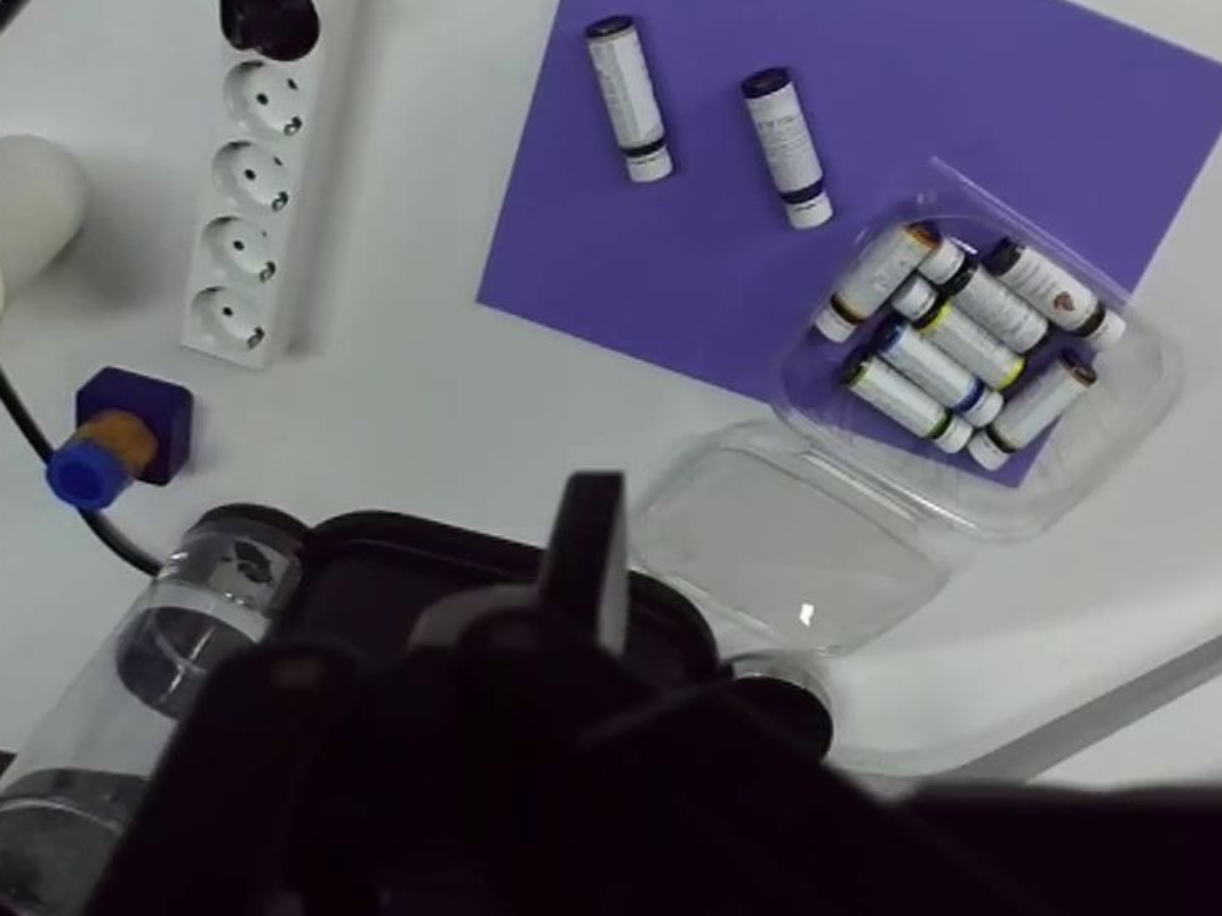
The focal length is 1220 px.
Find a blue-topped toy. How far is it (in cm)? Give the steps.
Pixel: (130, 443)
Opposite edges: (95, 509), (152, 379)
Size in the image = √((152 - 95)² + (509 - 379)²) = 142 px
Actual size ≈ 8.0 cm
Depth = focal length · actual size / size in the image = 1220 · 8.0 / 142 = 68.7 cm
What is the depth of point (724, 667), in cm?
79.0
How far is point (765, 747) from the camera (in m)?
0.09
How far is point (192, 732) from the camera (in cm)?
10.0
